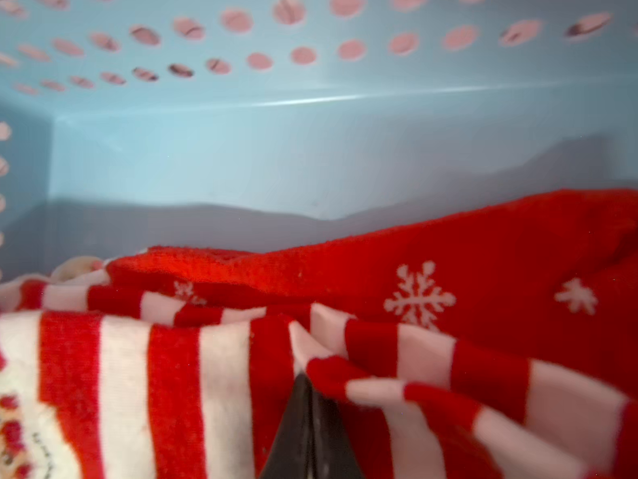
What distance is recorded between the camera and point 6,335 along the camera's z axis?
85 millimetres

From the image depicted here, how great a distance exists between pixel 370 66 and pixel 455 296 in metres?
0.075

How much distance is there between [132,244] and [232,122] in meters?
0.068

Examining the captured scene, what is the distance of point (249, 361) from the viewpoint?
0.083 metres

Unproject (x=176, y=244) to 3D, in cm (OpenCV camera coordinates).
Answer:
(-6.1, 0.2, 11.5)

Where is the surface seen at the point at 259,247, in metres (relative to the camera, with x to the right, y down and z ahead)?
(-0.024, 0.003, 0.108)

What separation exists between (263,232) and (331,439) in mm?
68

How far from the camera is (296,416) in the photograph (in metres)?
0.074

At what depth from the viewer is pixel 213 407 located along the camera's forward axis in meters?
0.083

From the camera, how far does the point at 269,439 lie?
0.267 feet

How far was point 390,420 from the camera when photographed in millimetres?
72

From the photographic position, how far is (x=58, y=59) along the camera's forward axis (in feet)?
0.304

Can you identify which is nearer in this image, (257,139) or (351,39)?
(351,39)

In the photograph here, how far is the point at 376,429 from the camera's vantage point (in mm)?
74

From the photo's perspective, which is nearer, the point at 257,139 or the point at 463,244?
the point at 463,244

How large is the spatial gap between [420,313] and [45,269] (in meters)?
0.165

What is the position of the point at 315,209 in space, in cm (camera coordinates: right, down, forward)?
(-0.1, -1.1, 10.4)

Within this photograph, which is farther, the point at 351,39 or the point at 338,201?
the point at 338,201

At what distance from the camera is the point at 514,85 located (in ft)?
0.301

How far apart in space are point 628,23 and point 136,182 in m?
0.170

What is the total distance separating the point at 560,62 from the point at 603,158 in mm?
30
